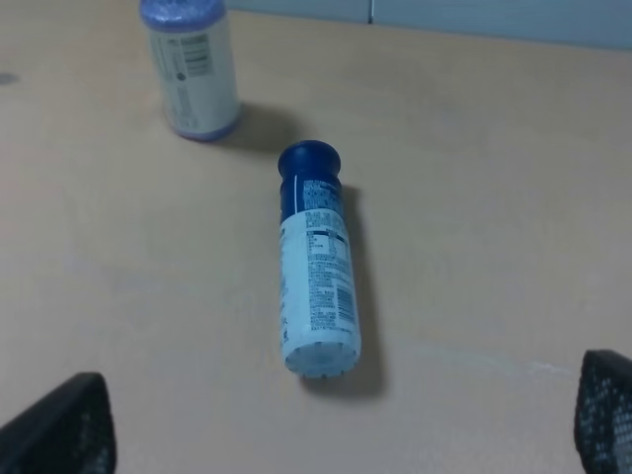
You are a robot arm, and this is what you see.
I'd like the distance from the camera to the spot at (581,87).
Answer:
It's 57cm away.
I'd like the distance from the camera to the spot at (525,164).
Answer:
It's 51cm away.
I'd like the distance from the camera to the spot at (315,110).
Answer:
It's 56cm away.
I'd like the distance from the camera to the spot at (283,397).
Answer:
It's 37cm away.
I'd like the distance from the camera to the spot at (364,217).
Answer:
It's 47cm away.
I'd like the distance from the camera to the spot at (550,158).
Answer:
It's 51cm away.
